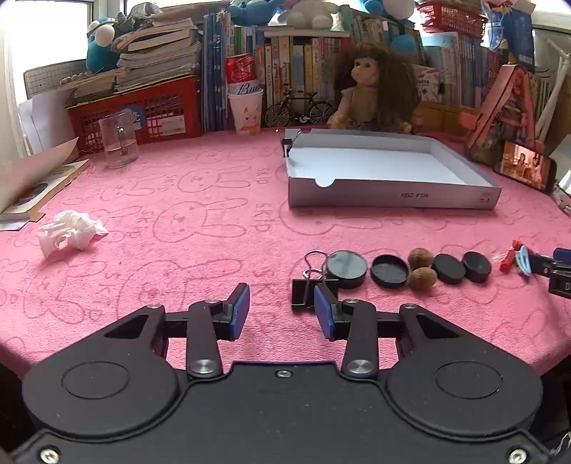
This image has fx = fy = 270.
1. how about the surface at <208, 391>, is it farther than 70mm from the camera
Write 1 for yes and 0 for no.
0
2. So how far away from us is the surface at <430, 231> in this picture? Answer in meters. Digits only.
0.258
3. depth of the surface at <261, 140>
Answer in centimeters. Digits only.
53.4
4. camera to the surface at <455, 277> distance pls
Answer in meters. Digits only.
0.192
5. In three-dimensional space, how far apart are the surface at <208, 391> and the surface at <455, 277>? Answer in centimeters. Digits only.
21.7
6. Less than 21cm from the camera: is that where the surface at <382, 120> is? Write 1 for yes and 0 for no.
0
